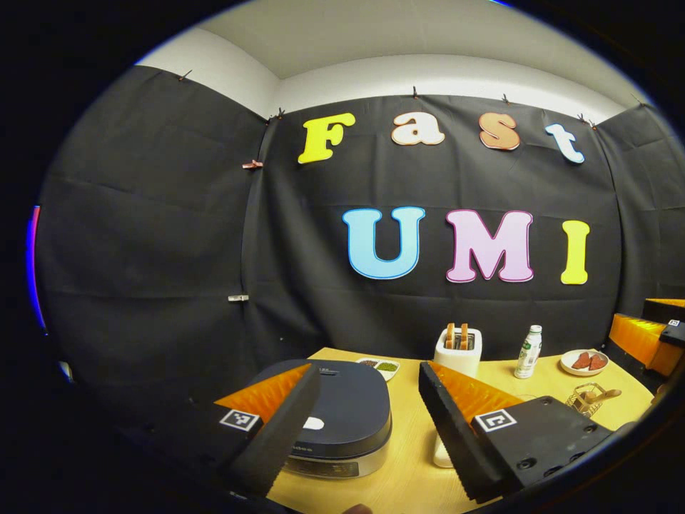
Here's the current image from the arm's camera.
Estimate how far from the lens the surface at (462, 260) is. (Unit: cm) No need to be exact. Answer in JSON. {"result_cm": 75}
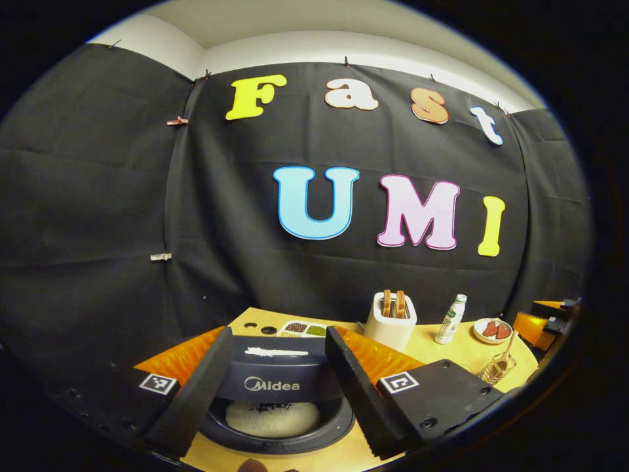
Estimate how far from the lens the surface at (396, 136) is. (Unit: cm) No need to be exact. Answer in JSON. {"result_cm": 74}
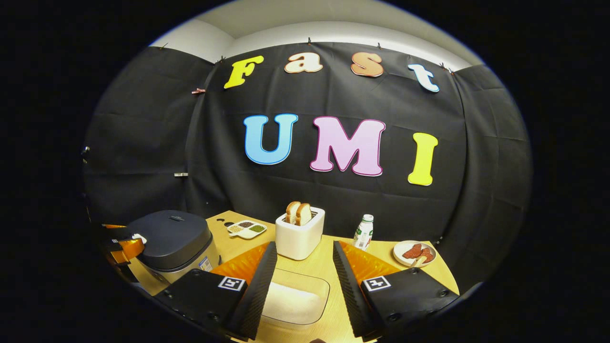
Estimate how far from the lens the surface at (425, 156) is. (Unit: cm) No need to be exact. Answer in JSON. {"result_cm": 60}
